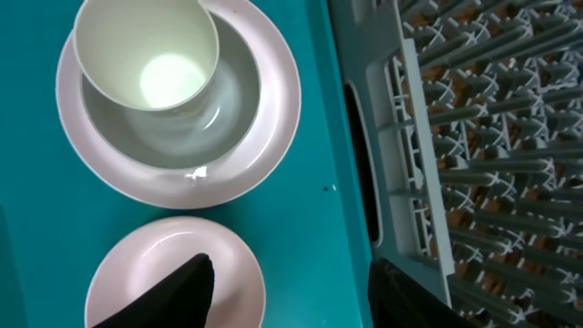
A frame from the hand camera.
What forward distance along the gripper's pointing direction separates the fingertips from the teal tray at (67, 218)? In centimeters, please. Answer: 12.2 centimeters
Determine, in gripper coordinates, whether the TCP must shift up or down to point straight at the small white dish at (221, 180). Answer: down
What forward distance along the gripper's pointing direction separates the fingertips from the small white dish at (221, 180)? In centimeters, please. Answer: 15.1 centimeters
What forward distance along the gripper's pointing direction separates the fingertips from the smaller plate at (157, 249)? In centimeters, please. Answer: 11.4 centimeters
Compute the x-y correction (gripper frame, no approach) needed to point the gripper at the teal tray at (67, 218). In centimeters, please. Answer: 18.0 centimeters left and 7.0 centimeters down
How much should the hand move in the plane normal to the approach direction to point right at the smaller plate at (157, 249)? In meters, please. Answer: 0.109 meters left and 0.095 meters down
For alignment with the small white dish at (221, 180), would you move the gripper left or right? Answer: left
